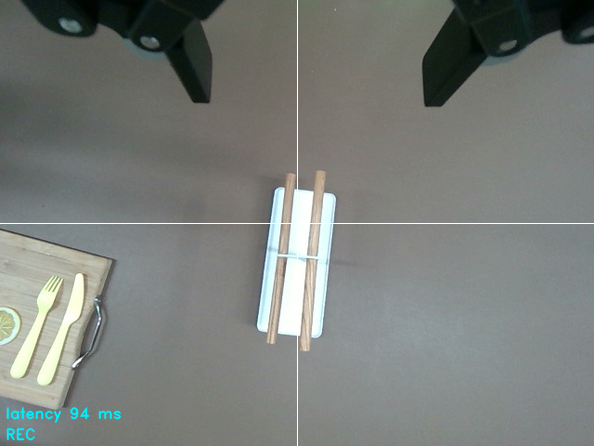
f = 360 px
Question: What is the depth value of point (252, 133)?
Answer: around 64.2 centimetres

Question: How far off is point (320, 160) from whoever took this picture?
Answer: around 63.8 centimetres

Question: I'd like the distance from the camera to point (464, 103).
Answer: around 66.1 centimetres

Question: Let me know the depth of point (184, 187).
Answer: around 62.4 centimetres

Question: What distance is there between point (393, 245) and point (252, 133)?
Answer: around 31.5 centimetres

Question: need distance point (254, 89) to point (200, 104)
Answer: around 9.9 centimetres

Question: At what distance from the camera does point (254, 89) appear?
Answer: around 65.5 centimetres

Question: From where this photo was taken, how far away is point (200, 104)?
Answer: around 64.7 centimetres

